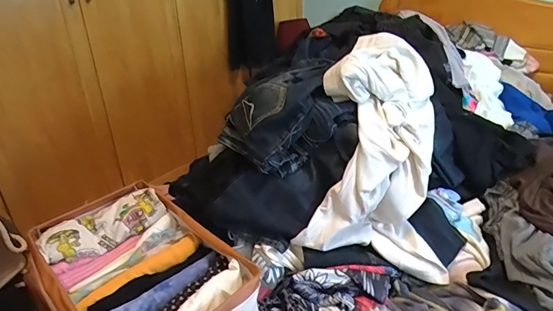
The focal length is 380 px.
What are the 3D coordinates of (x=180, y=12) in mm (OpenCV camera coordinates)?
(-419, -622, 1650)

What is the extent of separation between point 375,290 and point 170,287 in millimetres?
417

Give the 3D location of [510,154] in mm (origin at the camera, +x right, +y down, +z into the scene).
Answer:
(650, -3, 1056)

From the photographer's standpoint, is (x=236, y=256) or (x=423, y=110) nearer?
(x=236, y=256)

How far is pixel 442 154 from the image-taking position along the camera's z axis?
0.98m

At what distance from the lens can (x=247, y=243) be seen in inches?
33.58

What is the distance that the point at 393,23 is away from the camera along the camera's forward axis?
98.7 centimetres

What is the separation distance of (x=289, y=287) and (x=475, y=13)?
5.425 feet

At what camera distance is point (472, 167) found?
1042mm

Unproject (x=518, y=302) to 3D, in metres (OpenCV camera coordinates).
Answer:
(0.494, 0.302, 0.777)

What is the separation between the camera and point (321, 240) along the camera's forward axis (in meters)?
0.81

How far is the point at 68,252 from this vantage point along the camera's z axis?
80.0 cm

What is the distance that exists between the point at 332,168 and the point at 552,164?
0.63 metres

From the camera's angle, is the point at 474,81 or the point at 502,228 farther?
the point at 474,81

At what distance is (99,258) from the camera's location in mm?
837

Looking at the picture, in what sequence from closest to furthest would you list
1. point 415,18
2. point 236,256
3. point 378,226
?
point 236,256
point 378,226
point 415,18

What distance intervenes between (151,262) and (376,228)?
50.3cm

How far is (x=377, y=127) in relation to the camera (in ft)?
2.72

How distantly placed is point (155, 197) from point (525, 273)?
85.4 cm

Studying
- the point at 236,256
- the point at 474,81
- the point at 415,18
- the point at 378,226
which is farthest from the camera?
the point at 474,81

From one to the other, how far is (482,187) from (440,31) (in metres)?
0.47

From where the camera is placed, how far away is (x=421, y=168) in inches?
32.52

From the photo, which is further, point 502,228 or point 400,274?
point 502,228
